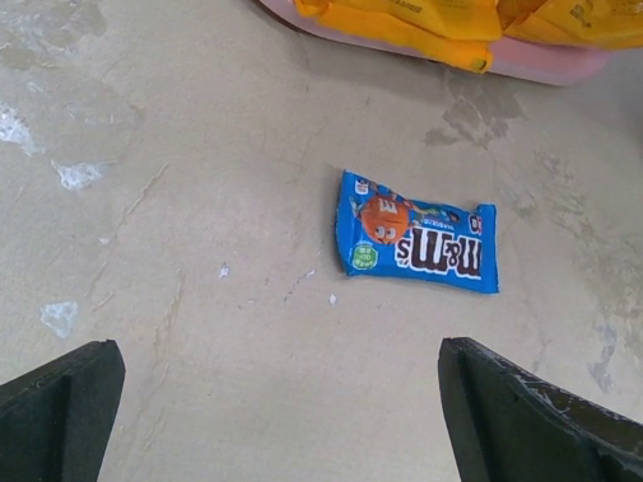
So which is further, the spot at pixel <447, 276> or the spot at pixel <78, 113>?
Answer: the spot at pixel <447, 276>
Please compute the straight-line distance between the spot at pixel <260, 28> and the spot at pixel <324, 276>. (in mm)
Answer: ~155 millimeters
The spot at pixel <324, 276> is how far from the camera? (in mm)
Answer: ~329 millimeters
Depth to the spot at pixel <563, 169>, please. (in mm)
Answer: ~474 millimeters
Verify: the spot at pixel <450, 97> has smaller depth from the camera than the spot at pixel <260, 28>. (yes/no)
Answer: no
